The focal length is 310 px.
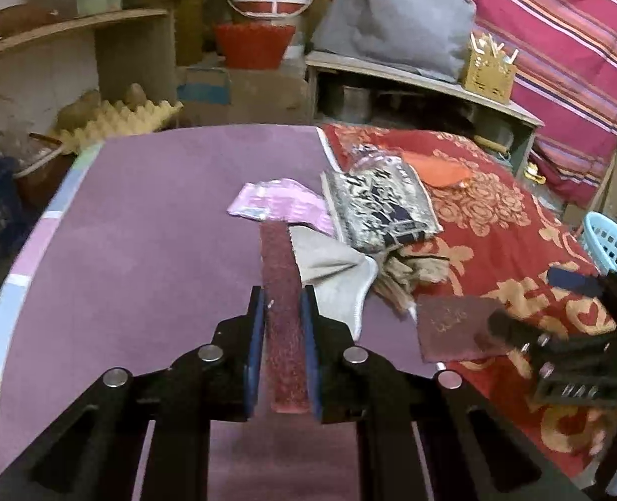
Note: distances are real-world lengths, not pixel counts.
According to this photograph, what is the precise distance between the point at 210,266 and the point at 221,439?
141 mm

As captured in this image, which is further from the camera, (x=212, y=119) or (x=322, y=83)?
(x=322, y=83)

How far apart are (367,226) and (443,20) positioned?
2.625ft

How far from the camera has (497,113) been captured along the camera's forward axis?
80.2 centimetres

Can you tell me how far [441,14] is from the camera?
0.626 m

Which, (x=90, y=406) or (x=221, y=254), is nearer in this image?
(x=90, y=406)

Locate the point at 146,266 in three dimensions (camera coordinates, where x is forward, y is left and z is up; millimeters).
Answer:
(235, 136, -16)

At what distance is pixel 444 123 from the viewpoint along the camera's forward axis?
878mm

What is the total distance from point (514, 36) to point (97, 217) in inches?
55.06

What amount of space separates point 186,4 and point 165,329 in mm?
904

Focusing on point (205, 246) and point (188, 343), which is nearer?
point (188, 343)

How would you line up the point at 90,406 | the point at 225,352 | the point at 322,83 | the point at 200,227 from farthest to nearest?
the point at 322,83, the point at 200,227, the point at 225,352, the point at 90,406

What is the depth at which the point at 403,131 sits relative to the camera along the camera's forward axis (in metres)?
0.506

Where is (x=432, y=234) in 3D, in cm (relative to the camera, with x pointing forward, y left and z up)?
(29.6, -12.6, 1.4)

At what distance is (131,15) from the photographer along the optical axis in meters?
0.399

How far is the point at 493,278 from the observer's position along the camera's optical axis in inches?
10.54

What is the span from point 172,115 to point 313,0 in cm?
65.0

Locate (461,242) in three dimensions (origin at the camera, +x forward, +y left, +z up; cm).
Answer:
(30.5, -16.6, 0.6)

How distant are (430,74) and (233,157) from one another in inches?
28.25

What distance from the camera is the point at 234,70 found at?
2.135 feet

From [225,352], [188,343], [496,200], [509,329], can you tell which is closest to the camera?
[225,352]

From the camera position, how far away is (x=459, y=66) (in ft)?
2.356

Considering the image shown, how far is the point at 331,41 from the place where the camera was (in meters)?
0.830
